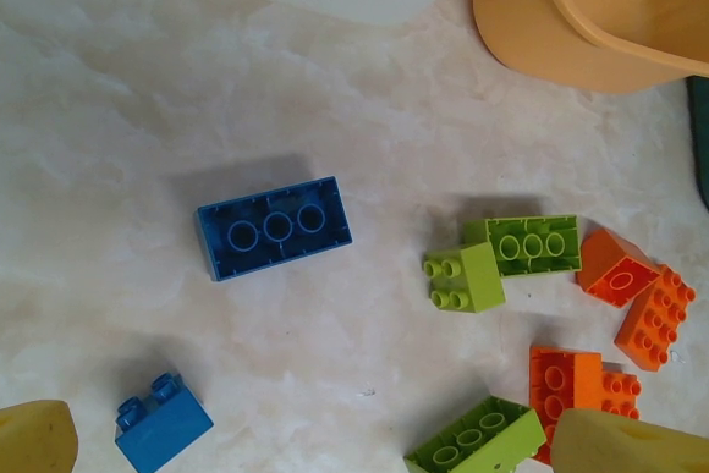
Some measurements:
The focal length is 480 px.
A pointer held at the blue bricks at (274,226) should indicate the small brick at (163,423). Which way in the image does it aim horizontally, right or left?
left

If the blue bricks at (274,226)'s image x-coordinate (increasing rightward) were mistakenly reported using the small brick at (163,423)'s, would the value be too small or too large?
too small

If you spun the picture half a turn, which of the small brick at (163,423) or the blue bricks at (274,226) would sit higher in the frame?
the small brick

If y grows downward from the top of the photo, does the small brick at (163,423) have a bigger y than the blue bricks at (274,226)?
yes

